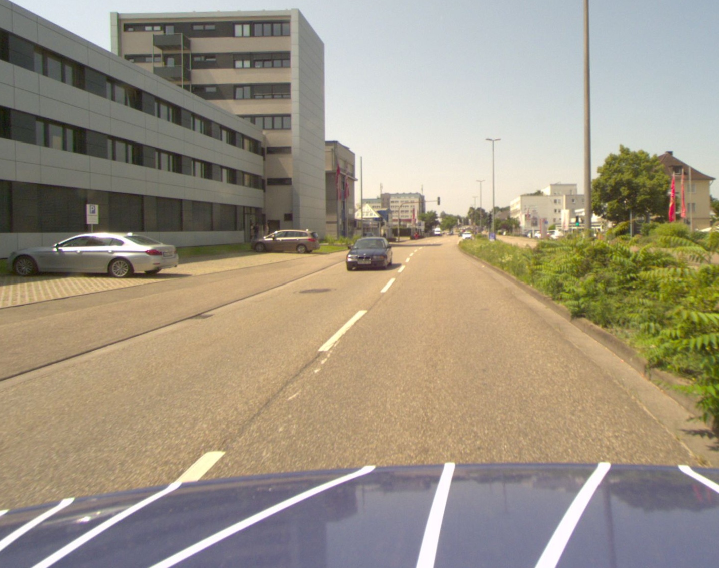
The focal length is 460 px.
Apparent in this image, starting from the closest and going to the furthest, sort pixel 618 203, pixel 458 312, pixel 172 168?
pixel 458 312
pixel 172 168
pixel 618 203

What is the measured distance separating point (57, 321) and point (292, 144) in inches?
1613

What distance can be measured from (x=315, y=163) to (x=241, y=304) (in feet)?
140

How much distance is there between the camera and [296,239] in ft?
105

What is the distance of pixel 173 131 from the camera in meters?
33.0

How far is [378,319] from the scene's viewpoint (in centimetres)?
891

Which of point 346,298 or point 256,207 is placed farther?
point 256,207

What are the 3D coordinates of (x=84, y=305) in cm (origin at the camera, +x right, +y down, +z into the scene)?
(-618, 41, 1228)

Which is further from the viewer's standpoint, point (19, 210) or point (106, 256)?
point (19, 210)

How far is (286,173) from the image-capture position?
49.0 m

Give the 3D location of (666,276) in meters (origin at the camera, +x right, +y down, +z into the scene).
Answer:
(4.29, -0.07, 5.71)

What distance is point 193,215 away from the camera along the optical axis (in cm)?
3547

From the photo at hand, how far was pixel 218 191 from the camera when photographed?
38571 millimetres

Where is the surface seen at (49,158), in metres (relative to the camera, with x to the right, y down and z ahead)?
(-14.03, -6.03, 24.17)

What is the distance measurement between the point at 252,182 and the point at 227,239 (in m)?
7.69

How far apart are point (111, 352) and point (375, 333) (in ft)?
13.0

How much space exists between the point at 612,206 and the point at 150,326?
1780 inches

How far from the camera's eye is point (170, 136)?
1279 inches

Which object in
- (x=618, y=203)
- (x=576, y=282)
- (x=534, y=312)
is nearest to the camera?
(x=576, y=282)

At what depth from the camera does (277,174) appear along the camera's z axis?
4923 centimetres

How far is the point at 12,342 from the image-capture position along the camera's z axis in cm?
868

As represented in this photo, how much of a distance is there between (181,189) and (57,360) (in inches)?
1133

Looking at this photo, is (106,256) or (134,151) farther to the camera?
(134,151)
